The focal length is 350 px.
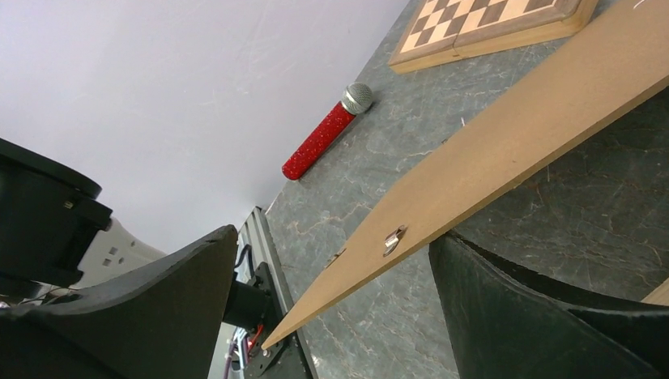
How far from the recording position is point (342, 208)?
51.9 centimetres

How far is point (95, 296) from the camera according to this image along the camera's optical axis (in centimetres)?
7.4

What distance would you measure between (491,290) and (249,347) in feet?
1.67

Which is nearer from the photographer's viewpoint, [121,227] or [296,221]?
[121,227]

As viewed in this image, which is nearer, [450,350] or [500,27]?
[450,350]

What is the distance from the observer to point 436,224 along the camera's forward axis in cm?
13.4

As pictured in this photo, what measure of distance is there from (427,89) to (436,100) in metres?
0.04

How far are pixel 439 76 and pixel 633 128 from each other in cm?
26.4

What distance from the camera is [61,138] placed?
2.103 feet

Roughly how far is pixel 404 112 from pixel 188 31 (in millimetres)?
432

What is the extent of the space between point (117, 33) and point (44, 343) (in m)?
0.71

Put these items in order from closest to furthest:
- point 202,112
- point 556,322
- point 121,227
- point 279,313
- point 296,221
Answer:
point 556,322 → point 121,227 → point 279,313 → point 296,221 → point 202,112

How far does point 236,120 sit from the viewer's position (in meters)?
0.73

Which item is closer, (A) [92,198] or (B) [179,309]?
(B) [179,309]

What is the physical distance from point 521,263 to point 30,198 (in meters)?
0.36

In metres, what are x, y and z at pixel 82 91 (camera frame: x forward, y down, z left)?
(0.624, -0.175, 0.453)

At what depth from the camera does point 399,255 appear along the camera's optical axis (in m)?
0.13

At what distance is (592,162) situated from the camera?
267 millimetres

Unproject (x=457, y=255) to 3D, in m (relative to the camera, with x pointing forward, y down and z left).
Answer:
(0.114, 0.022, -0.040)

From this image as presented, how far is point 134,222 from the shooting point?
74.4 centimetres

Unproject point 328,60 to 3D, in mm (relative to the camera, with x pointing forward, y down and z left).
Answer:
(740, -273, 12)

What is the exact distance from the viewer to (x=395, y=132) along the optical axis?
50.1 centimetres

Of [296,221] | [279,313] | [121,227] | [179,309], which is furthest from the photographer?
[296,221]
